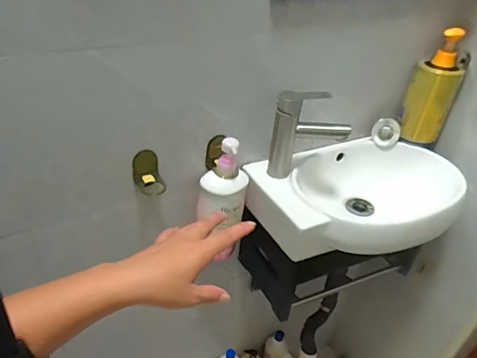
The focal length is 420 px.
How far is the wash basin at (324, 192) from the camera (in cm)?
86.2
